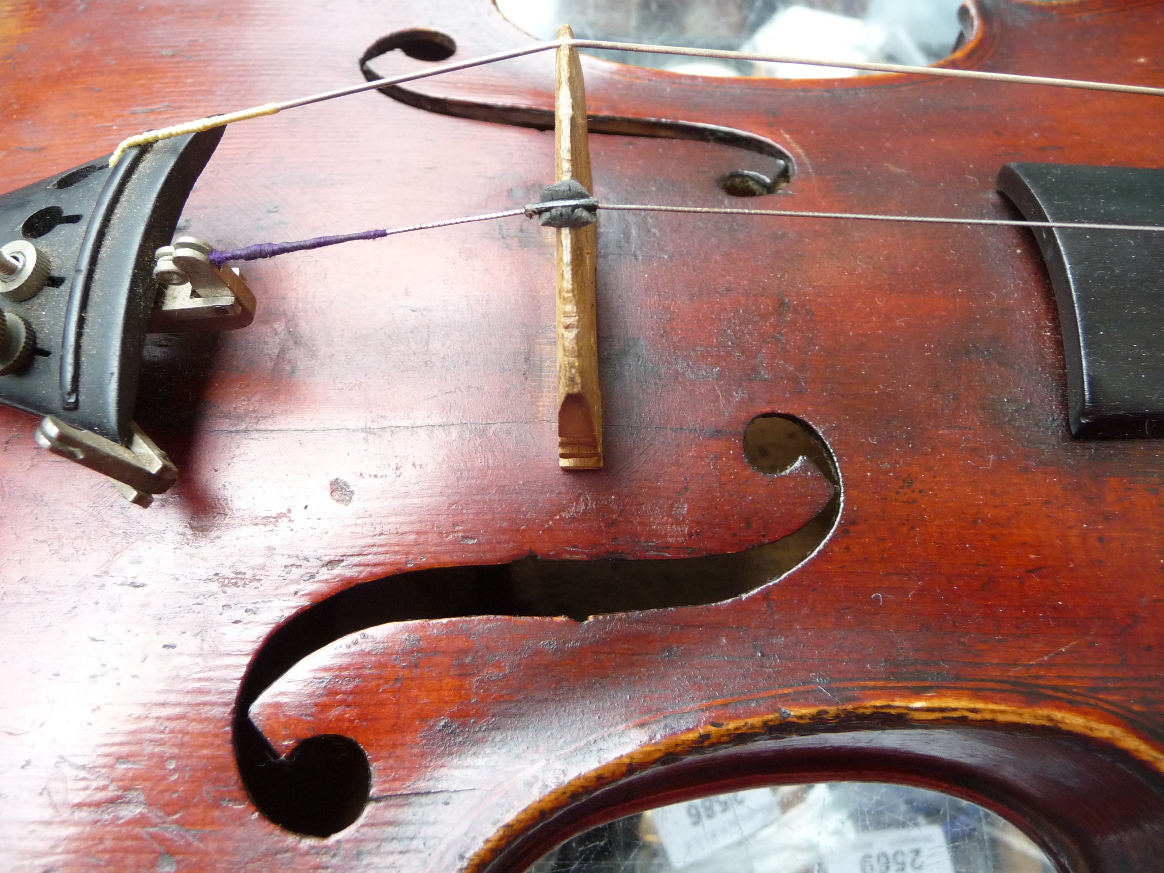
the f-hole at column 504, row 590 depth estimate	101mm
